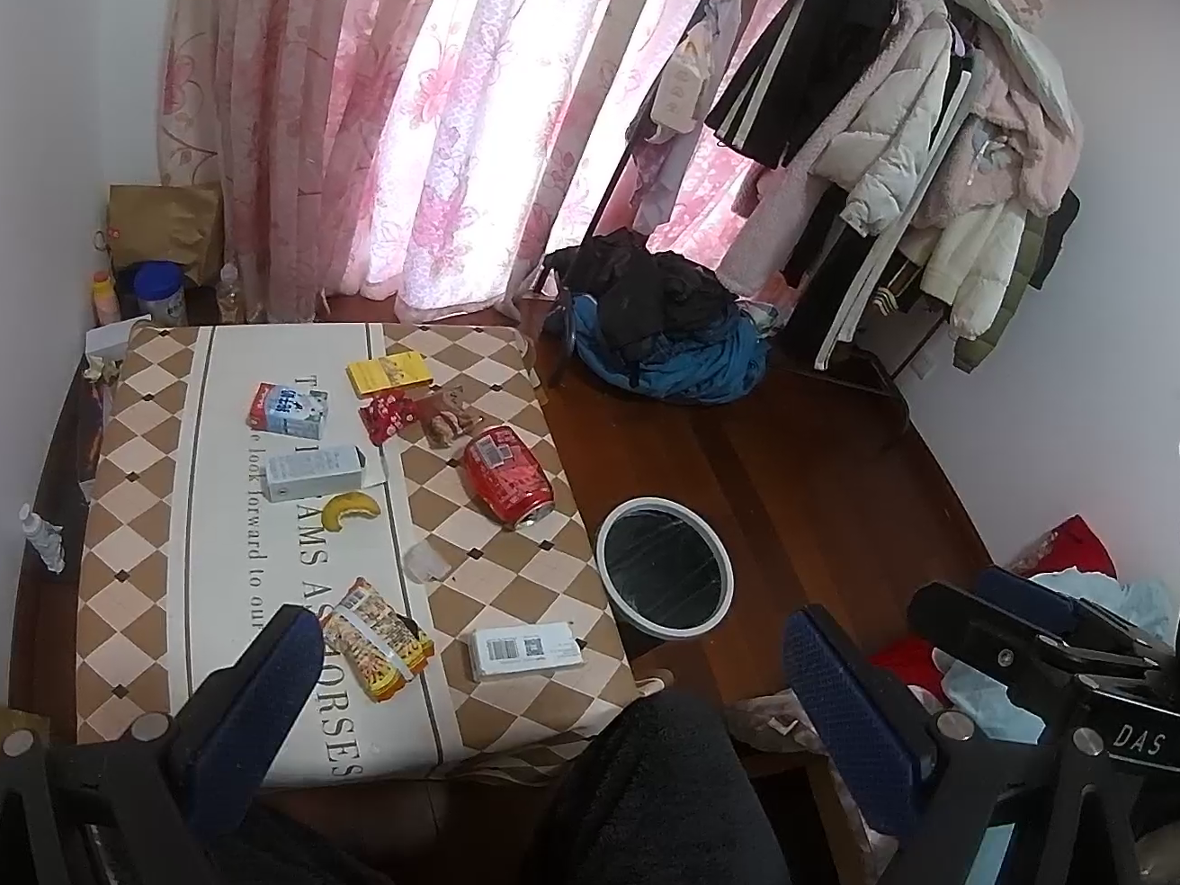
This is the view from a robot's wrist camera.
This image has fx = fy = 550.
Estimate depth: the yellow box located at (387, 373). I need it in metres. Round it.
0.67

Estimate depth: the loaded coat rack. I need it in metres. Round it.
0.84

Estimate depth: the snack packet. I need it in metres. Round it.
0.44

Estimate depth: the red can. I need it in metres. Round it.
0.59

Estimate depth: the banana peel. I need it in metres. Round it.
0.54

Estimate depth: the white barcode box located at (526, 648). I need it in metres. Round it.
0.48

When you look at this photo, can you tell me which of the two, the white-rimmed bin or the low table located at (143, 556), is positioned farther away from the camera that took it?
white-rimmed bin

